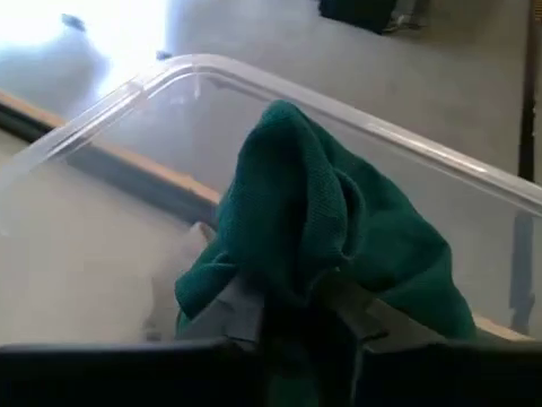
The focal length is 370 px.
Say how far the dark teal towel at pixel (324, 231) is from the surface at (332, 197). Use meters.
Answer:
I get 0.008 m.
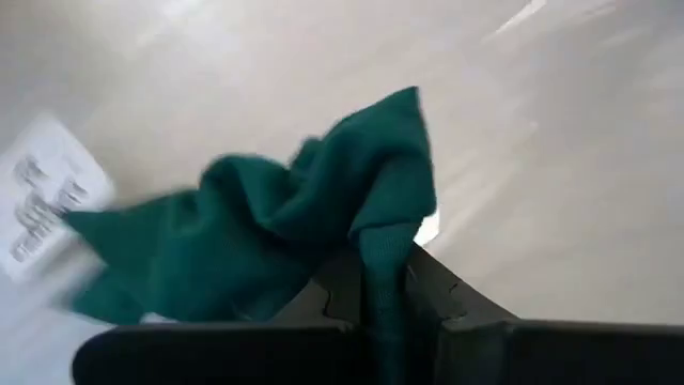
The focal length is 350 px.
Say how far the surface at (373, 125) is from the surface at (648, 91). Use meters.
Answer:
I get 0.194 m.
